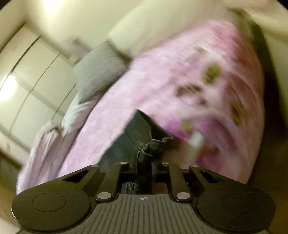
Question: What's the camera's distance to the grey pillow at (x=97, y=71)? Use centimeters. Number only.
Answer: 81.4

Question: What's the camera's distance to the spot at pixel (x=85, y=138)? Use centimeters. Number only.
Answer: 67.2

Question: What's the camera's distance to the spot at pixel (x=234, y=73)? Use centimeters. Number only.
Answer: 23.3

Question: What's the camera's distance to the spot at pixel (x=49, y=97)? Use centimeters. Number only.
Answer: 187.6

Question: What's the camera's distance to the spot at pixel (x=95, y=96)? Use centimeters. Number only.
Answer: 87.1

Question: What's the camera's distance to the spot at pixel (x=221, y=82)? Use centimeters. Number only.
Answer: 22.6

